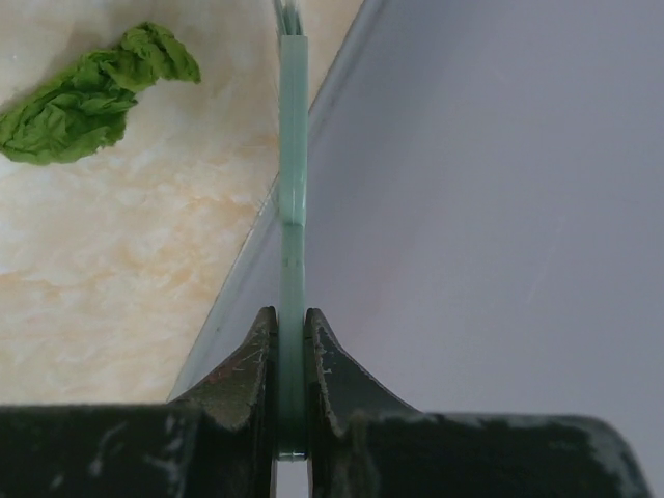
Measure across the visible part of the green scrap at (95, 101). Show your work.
Physical size ~ 9.3 cm
Endpoints: (8, 158), (183, 44)
Size in pixels = sqrt((183 - 8)**2 + (158 - 44)**2) = 209 px
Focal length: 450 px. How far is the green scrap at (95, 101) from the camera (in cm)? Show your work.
Distance from the camera = focal length * physical size / size in pixels = 450 * 9.3 / 209 = 20.0 cm
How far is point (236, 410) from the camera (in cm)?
7.0
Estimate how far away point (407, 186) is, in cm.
31.8
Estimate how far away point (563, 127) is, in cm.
25.9
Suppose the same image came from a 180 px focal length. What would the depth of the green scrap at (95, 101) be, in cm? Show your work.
Distance from the camera = focal length * physical size / size in pixels = 180 * 9.3 / 209 = 8.0 cm
